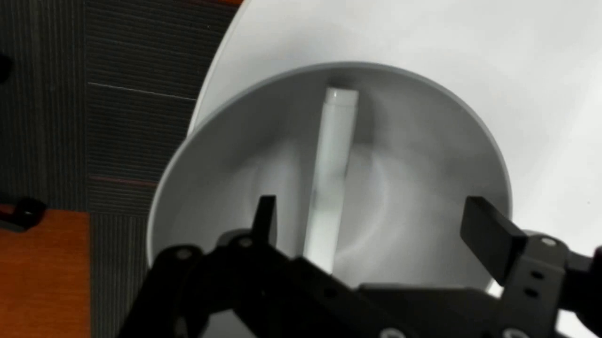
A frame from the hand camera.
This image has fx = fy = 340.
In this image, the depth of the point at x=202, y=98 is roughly 19.7 centimeters.
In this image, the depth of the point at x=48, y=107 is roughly 84.5 centimeters.
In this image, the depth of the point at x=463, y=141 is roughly 16.8 centimeters.
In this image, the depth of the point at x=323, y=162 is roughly 18.2 centimeters.
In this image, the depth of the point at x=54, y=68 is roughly 81.8 centimeters.
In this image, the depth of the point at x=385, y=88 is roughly 16.1 centimeters.
